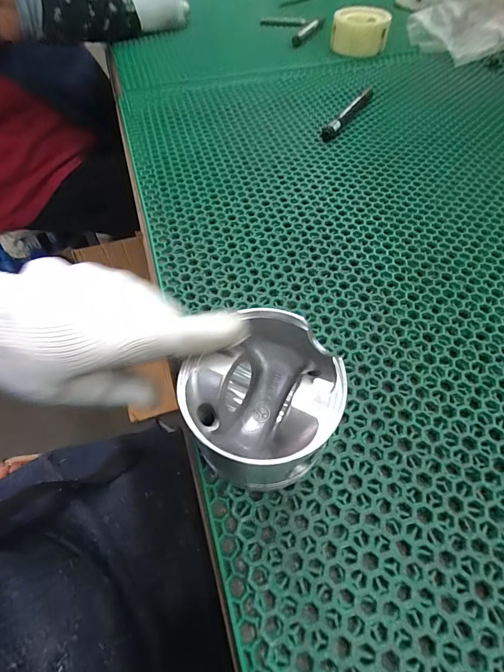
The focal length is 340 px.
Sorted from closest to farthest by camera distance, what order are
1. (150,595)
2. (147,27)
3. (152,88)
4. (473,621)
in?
(473,621)
(150,595)
(152,88)
(147,27)

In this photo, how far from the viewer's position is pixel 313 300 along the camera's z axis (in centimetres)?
30.2

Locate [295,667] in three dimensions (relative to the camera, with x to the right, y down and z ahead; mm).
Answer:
(22, 168, 173)

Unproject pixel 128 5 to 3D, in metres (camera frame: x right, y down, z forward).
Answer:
(-0.214, -0.572, 0.592)

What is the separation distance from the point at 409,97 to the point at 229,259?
1.465 feet

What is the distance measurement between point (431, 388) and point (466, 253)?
0.514 feet

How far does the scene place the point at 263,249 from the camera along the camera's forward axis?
0.34 metres

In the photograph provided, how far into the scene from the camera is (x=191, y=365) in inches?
7.42

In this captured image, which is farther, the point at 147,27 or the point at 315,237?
the point at 147,27

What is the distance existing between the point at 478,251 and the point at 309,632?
0.34 metres

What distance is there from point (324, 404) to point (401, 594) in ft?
0.39

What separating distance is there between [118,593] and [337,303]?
318mm

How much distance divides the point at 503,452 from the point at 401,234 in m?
0.22

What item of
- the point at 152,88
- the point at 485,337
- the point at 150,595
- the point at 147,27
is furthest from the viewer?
the point at 147,27

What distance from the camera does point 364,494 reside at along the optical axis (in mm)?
217

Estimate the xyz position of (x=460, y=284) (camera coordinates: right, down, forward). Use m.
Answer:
(0.187, -0.046, 0.307)

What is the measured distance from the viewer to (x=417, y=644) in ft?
0.58

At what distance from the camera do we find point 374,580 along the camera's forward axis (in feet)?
0.64

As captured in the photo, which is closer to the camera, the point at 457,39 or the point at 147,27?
the point at 457,39

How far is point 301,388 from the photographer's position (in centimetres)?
18.3

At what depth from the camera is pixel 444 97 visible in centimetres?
52.9

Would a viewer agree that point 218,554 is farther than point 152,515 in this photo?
No

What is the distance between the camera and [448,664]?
0.17 m
